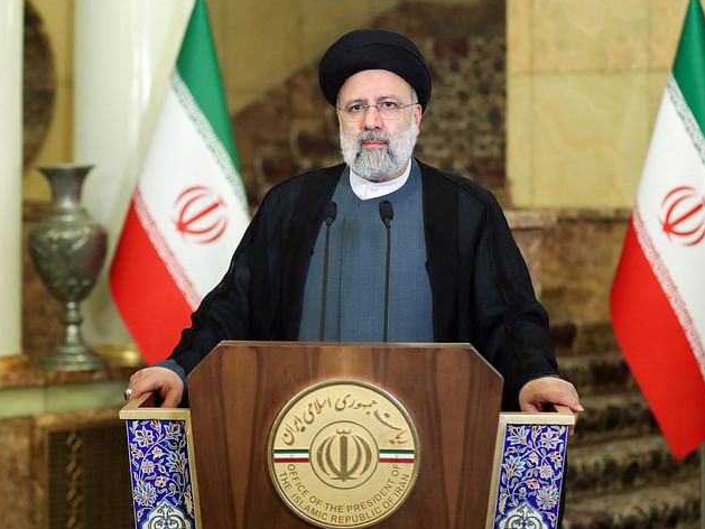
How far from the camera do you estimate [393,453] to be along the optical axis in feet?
13.0

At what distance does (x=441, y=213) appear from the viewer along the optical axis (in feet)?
17.5

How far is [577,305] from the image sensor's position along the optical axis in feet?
43.6

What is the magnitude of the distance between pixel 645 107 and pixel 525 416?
935 cm

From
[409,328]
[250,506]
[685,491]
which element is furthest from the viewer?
[685,491]

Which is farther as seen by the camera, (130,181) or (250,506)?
(130,181)

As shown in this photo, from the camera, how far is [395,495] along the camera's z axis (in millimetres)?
3967

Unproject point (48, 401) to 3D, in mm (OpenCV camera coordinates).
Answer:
(-1155, 522, 8645)

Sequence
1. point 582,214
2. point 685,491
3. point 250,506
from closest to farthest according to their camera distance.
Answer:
1. point 250,506
2. point 685,491
3. point 582,214

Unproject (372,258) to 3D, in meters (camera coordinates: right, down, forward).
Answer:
(0.05, -0.01, 5.24)

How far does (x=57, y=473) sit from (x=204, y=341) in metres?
3.62

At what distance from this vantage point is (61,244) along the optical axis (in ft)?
28.1

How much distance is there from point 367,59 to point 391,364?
1398mm

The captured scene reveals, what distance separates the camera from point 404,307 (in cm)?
520

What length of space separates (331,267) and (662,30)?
26.7 ft

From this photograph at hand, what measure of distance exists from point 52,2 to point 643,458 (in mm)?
4981

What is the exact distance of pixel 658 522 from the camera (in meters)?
10.3

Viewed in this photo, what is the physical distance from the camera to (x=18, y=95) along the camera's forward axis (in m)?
8.82

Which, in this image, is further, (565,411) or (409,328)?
(409,328)

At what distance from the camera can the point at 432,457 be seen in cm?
399

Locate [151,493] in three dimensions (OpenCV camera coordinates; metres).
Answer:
(-0.39, 0.44, 4.38)

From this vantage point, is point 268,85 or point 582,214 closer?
point 582,214

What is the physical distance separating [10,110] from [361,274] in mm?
3794
